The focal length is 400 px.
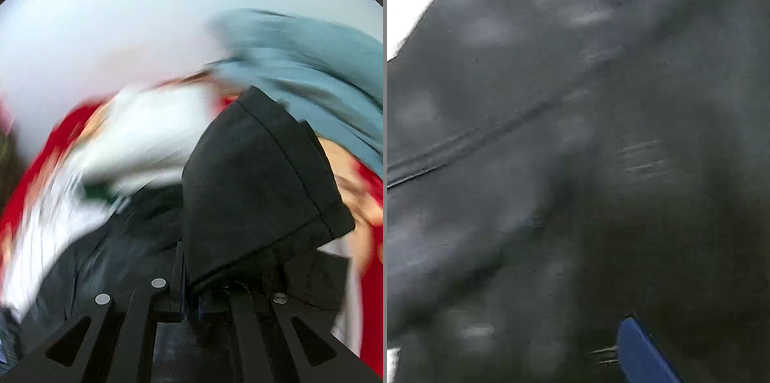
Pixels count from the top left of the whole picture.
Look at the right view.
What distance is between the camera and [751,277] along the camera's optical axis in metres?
0.136

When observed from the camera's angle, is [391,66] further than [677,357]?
Yes

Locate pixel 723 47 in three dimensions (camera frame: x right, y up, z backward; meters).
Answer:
(0.064, 0.057, -0.150)

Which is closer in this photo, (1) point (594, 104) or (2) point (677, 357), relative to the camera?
(2) point (677, 357)

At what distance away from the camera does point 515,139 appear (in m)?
0.150

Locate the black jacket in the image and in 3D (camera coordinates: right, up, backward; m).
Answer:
(643, 161), at (0.025, 0.011, -0.147)

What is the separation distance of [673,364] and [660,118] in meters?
0.089

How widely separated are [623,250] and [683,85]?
0.067 meters

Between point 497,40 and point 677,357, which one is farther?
point 497,40

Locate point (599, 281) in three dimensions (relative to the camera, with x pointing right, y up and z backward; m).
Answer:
(0.008, -0.031, -0.140)

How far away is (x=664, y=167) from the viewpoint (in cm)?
14.5

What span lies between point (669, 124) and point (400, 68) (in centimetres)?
12.1

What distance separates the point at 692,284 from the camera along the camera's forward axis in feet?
0.448

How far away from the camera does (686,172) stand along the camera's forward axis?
0.144 m

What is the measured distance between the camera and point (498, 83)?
0.506 ft

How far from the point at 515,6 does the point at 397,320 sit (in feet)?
0.475

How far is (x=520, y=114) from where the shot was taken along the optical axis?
5.94 inches

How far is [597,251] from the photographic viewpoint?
0.466 ft
